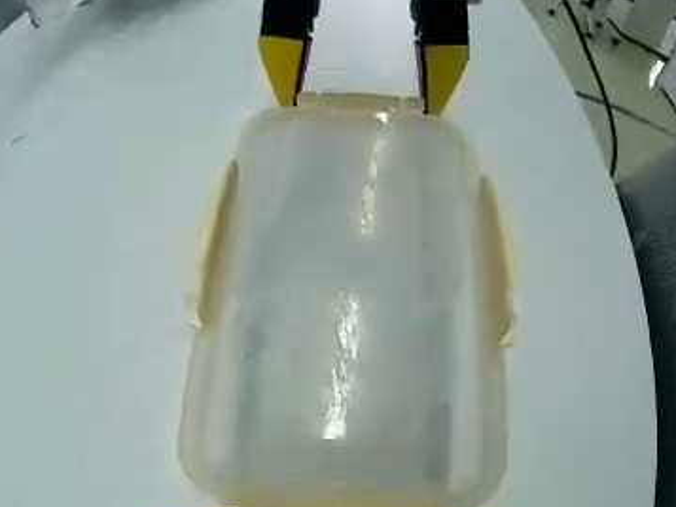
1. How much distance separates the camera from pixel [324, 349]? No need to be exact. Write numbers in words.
seventeen centimetres
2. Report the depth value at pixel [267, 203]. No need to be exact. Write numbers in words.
twenty-one centimetres
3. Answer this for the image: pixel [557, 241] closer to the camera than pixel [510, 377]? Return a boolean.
false
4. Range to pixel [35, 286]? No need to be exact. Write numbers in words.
twenty-four centimetres
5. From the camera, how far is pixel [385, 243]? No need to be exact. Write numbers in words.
twenty centimetres
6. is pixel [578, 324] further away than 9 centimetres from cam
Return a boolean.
true
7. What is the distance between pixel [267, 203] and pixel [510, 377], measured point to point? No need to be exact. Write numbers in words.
sixteen centimetres
